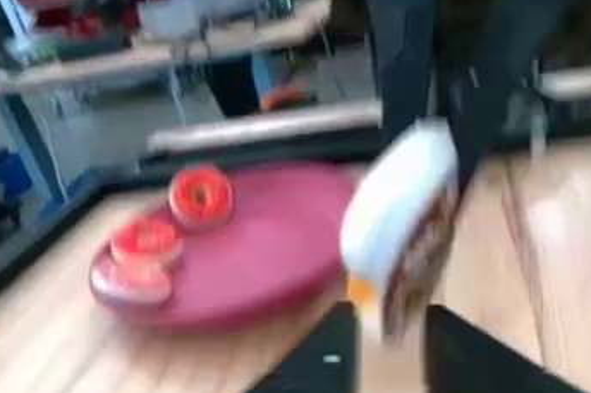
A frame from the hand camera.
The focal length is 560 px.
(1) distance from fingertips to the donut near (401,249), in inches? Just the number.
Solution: 0.7
